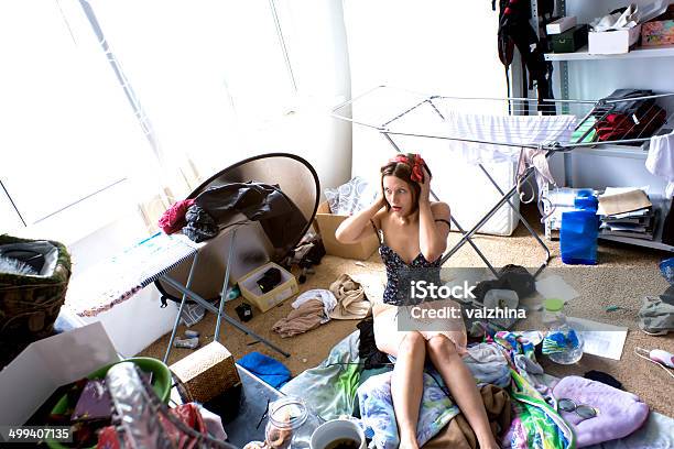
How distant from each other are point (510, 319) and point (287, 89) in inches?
73.0

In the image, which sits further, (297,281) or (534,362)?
(297,281)

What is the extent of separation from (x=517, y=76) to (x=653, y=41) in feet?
2.06

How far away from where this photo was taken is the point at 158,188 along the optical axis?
2.54m

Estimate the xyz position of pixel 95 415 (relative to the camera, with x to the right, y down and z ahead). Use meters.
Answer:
(-0.36, 0.29, 0.79)

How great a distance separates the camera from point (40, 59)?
2164mm

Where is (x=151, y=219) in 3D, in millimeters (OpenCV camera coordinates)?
(-903, -24, 2541)

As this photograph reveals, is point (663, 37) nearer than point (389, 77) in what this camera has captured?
Yes

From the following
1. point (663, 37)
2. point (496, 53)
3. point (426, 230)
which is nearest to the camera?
point (426, 230)

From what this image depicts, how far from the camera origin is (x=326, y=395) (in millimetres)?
2029

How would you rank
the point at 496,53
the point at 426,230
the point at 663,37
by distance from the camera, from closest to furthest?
1. the point at 426,230
2. the point at 663,37
3. the point at 496,53

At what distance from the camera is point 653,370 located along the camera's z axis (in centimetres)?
196

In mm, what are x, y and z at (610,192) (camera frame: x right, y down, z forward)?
(1394, -166, 2660)

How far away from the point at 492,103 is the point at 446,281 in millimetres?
1003

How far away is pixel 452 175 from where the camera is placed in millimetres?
3043

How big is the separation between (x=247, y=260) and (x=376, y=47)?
153 centimetres

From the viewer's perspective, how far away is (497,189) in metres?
2.85

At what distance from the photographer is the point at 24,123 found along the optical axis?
2.17 metres

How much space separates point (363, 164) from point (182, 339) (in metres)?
1.58

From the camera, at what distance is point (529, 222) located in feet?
9.96

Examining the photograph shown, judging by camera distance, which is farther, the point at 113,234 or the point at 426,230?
the point at 113,234

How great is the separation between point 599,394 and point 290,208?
1334 mm

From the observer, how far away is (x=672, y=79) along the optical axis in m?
2.51
